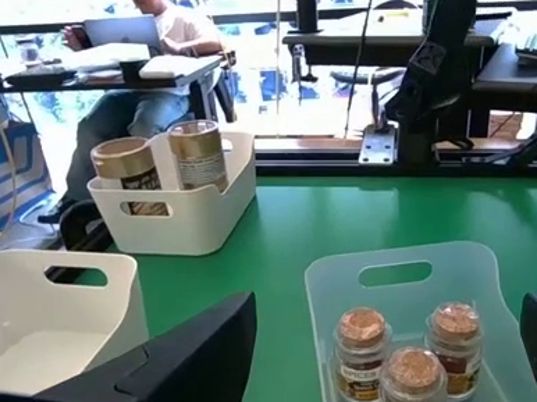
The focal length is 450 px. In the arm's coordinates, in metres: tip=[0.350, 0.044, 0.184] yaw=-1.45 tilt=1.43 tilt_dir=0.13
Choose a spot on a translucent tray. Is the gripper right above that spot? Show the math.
Translucent tray: at (470, 277)
Spot straight below the gripper: below the image
Offset right in the image ≈ 0.082 m
Offset up in the image ≈ 0.188 m
Image right, in the arm's axes = (cos(yaw), sin(yaw)) = (cos(-1.45), sin(-1.45)) = (0.121, -0.993)
Image up, in the arm's axes = (-sin(yaw), cos(yaw)) = (0.993, 0.121)
Move = offset right * image right + offset up * image up = 0.082 * (0.121, -0.993) + 0.188 * (0.993, 0.121) = (0.197, -0.059) m
New position = tip + move = (0.350, 0.044) + (0.197, -0.059) = (0.547, -0.015) m
Distance to move = sqrt(0.197^2 + (-0.059)^2) = 0.206 m
Lined up (within 0.02 m)? 0.206 >= 0.02, so no
